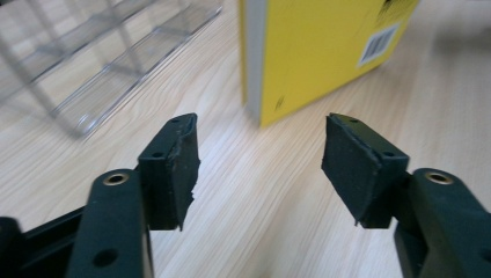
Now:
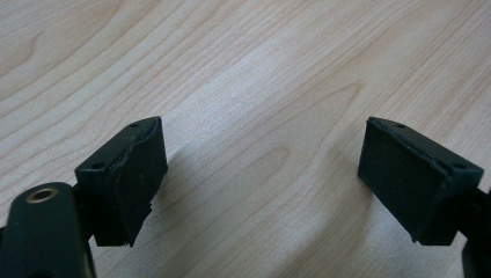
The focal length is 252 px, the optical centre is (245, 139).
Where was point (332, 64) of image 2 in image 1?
[241, 256]
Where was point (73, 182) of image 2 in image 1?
on the gripper
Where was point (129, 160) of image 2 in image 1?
on the gripper
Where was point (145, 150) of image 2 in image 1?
on the gripper
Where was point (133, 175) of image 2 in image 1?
on the gripper
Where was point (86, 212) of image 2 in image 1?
on the gripper
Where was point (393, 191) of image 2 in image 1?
on the gripper
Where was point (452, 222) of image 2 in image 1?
on the gripper
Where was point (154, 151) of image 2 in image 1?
on the gripper
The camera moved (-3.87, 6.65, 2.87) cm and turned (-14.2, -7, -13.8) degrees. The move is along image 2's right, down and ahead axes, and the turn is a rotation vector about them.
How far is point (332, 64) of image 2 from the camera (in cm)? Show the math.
Same point in image 1: (241, 256)
Lens distortion: small
Without the rotation = (241, 256) rotated by (14.2, 7, 13.8) degrees = (252, 187)
Shift in y = 187 - 64 = 123 px
Pixels from centre = 187 - 139 = 48 px
Depth = (focal length * move down - pixels from centre * move ahead) / shift = (252 * 6.65 - 48 * 2.87) / 123 = (1675.8 - 137.76) / 123 = 1538.04 / 123 = 12.5 cm
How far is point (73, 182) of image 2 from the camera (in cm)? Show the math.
Same point in image 1: it moves with the camera, so can't triangulate
Estimated depth ~ 9.9 cm
